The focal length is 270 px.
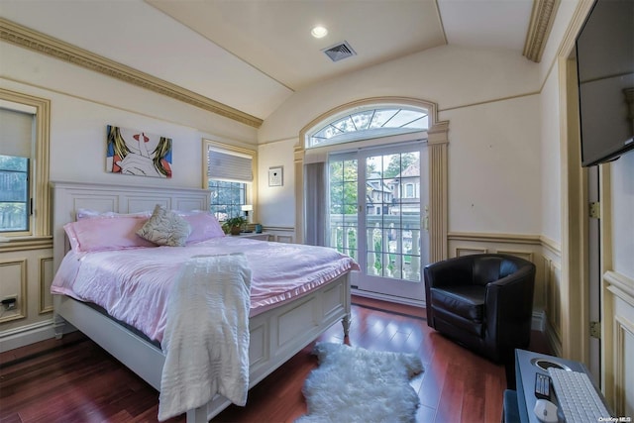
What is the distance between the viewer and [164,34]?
9.26 feet

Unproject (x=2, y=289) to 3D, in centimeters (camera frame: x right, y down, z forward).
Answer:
(-267, 66, 230)

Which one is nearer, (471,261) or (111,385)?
(111,385)

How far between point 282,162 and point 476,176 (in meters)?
2.78

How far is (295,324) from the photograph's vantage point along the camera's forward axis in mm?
1905

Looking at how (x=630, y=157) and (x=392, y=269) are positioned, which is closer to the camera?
(x=630, y=157)

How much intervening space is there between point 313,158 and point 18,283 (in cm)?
338

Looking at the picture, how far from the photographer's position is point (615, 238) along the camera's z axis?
123 centimetres

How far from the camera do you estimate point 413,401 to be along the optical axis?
1637 mm

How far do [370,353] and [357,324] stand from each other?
656 mm

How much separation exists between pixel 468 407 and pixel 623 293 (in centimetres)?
104

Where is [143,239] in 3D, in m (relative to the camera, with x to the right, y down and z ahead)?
(-1.70, 0.27, 2.64)

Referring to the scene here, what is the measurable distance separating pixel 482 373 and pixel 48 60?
455 cm

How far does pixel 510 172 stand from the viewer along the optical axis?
280 centimetres

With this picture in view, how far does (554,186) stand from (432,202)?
1.16m

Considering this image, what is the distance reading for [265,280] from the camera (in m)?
1.65

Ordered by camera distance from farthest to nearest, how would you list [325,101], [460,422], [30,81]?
[325,101] → [30,81] → [460,422]

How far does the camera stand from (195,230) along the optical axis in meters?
3.08

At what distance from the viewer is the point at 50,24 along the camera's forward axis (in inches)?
93.8

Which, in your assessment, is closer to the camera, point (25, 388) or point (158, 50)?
point (25, 388)

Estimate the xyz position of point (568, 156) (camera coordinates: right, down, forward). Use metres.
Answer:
(1.70, -0.38, 1.83)

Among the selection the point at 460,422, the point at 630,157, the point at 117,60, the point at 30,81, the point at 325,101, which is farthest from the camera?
the point at 325,101

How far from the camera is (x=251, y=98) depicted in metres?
4.17
